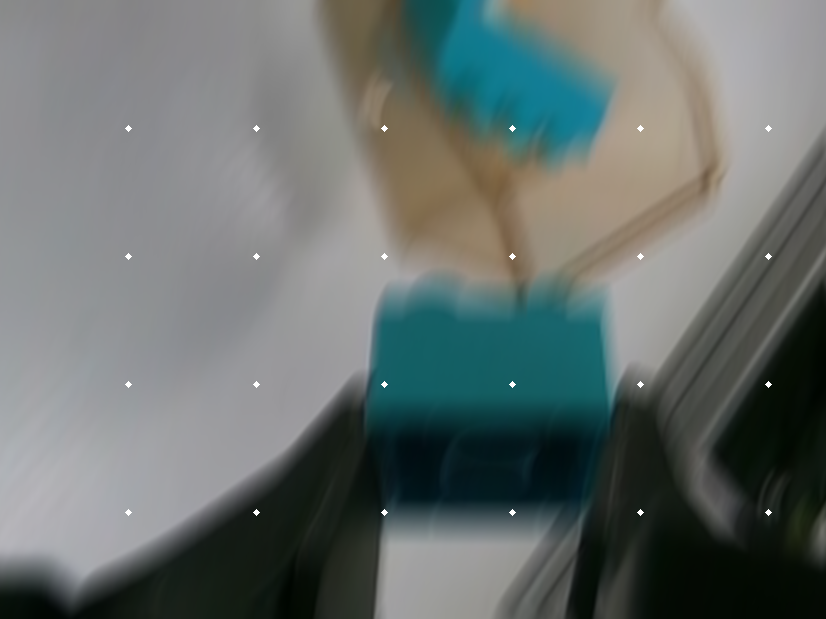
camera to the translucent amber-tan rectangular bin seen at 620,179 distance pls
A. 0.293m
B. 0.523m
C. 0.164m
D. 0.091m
A. 0.293m
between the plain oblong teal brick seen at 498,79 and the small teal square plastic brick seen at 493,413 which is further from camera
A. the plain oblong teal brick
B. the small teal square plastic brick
A. the plain oblong teal brick
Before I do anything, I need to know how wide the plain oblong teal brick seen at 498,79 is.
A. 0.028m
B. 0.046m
A. 0.028m
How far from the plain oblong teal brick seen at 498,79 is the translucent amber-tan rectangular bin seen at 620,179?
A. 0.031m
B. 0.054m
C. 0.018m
B. 0.054m
